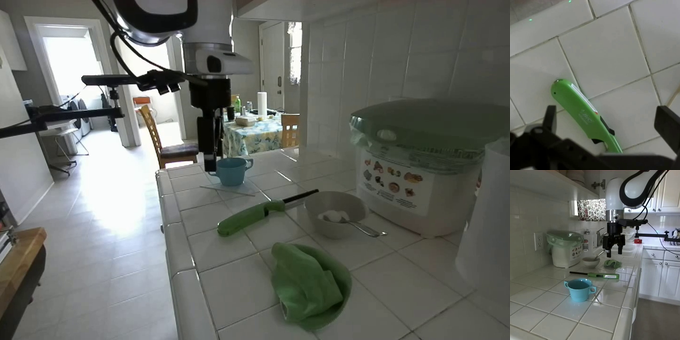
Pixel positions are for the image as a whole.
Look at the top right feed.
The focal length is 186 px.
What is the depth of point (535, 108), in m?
0.312
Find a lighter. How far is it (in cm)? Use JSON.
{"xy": [576, 108], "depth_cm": 28.4}
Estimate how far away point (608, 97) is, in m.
0.307
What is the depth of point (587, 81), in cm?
29.8
